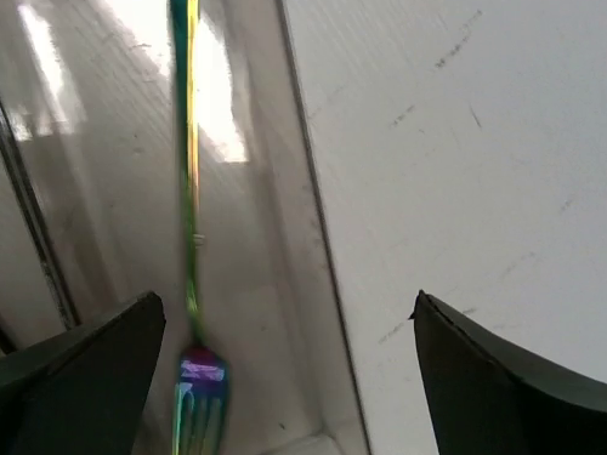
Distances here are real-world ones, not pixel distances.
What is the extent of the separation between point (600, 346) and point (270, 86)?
0.247 meters

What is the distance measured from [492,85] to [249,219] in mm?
132

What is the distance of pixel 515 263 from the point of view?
25.0 cm

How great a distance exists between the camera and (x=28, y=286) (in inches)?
7.11

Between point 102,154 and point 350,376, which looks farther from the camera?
point 350,376

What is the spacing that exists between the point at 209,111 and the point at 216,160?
0.020 meters

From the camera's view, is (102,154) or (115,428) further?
(102,154)

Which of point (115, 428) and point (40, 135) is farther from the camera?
point (40, 135)

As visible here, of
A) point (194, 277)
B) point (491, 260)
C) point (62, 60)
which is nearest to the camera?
point (62, 60)

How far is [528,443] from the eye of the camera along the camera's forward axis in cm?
7.2

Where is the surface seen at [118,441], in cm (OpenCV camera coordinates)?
(-4.5, 5.2, 11.3)

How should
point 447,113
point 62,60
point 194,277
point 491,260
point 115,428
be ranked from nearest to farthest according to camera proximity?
point 115,428 < point 62,60 < point 194,277 < point 447,113 < point 491,260

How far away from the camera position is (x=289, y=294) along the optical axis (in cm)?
21.4

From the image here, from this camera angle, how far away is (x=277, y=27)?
193 mm

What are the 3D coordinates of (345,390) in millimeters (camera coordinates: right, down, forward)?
(21, 80, 231)

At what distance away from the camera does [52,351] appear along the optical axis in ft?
0.307

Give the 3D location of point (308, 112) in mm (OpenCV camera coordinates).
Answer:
(2, -48, 202)

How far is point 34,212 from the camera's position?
0.582ft

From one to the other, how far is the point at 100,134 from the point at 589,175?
0.242 metres

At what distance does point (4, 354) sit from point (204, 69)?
0.442 feet

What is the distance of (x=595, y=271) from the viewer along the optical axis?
268mm

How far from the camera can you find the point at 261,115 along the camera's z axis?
7.76 inches

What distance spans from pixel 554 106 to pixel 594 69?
3.0 cm
